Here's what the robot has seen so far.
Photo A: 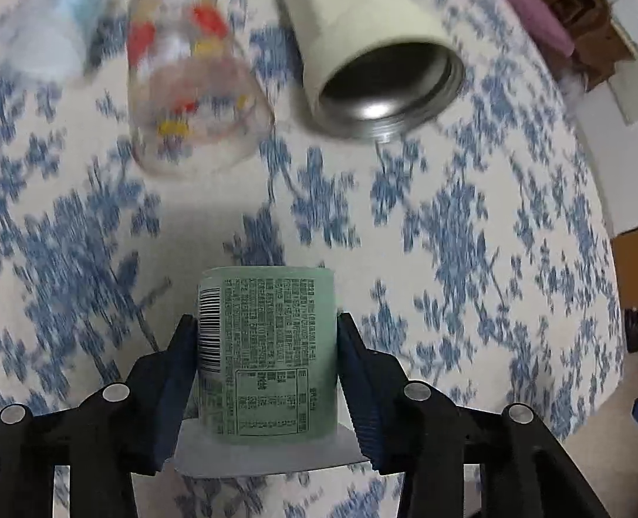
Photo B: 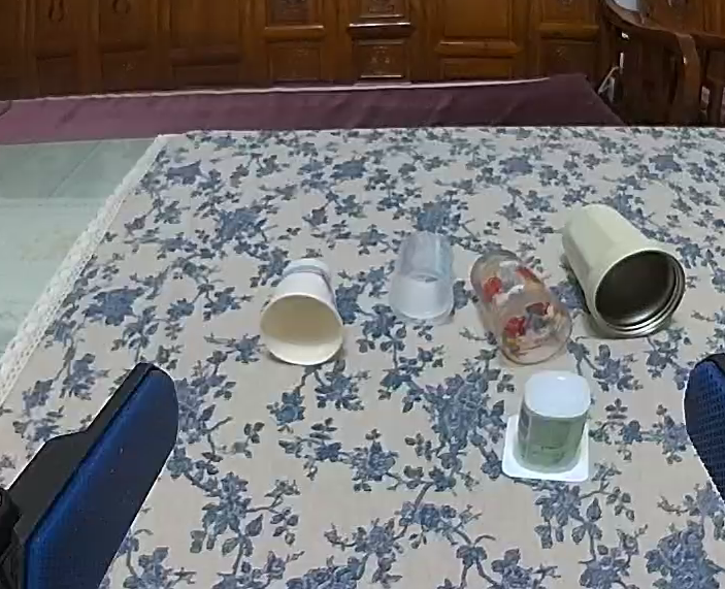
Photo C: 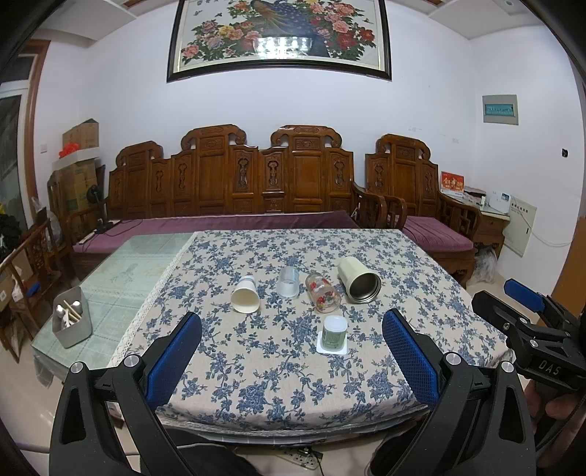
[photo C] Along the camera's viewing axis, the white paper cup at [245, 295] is 0.508 metres out.
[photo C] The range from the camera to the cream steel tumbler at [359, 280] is 0.571 metres.
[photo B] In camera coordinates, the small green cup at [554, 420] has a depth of 0.403 metres.
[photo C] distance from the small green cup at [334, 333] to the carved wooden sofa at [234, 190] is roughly 1.413 metres
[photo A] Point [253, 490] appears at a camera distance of 0.155 metres.
